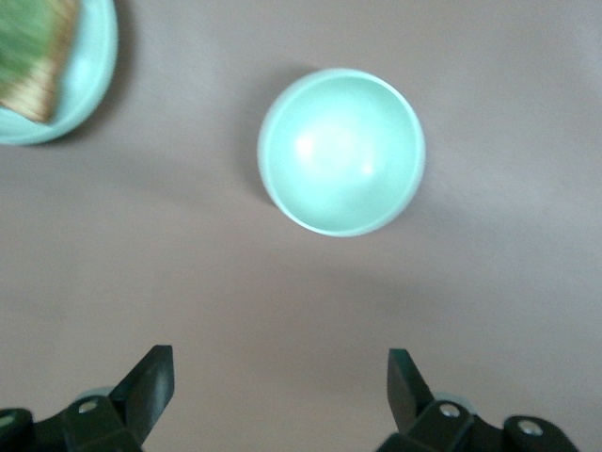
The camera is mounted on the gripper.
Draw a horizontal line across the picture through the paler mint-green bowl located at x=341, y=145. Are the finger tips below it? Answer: yes
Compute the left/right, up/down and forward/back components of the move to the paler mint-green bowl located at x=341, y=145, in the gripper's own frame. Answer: right: 0.046 meters, up: 0.126 meters, forward: 0.193 meters
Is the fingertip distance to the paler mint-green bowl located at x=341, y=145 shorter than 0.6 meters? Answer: yes
